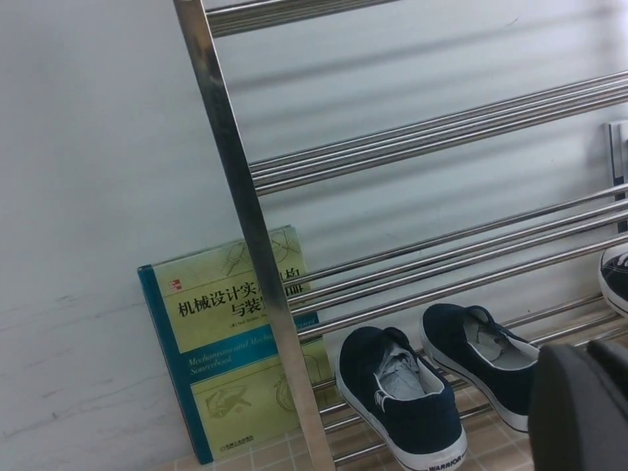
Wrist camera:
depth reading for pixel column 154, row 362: 773 mm
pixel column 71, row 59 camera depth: 674 mm
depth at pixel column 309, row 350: 765 mm
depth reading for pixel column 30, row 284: 723 mm
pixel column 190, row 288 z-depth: 718 mm
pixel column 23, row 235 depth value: 708 mm
